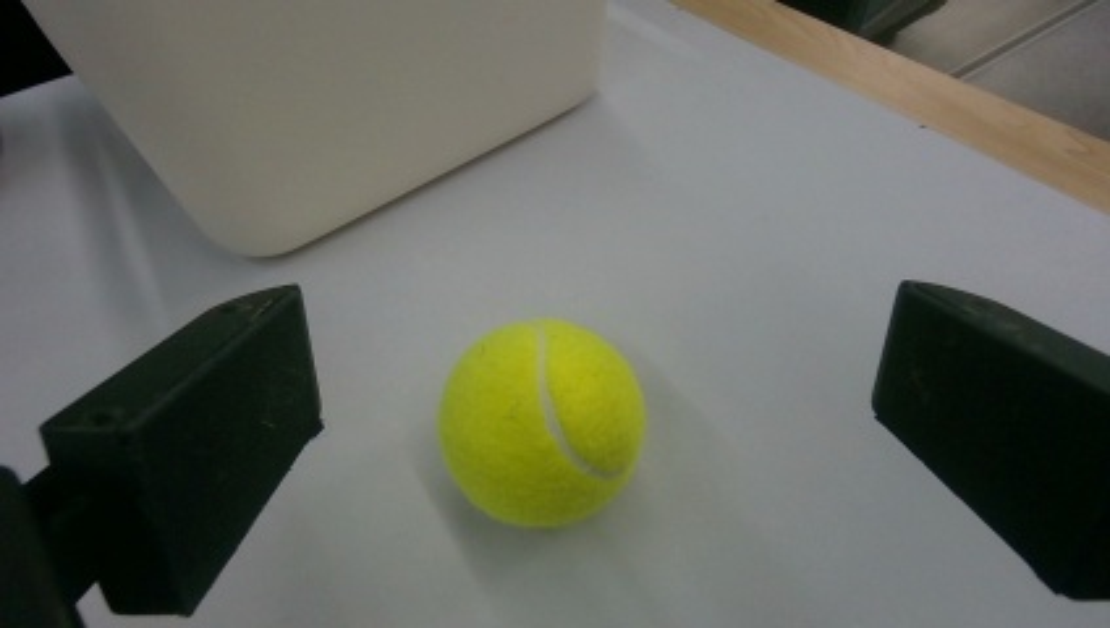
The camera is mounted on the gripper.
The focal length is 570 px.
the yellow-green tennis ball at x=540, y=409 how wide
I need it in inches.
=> To fit around the yellow-green tennis ball at x=540, y=409, the fingers should spread 2.4 in.
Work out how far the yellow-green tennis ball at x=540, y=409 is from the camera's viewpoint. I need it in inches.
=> From the lens, the yellow-green tennis ball at x=540, y=409 is about 6.2 in away.
